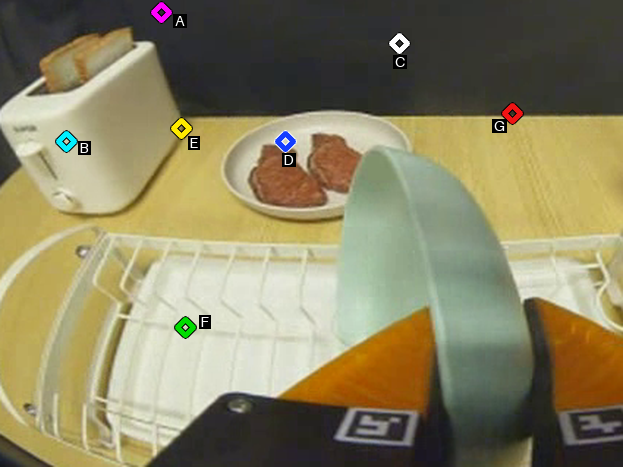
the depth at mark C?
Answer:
0.547 m
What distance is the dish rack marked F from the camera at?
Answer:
0.367 m
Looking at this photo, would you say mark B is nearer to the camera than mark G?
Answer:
yes
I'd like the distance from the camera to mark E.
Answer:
0.592 m
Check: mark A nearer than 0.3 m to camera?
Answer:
no
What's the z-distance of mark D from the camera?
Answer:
0.536 m
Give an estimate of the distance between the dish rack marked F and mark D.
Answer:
0.273 m
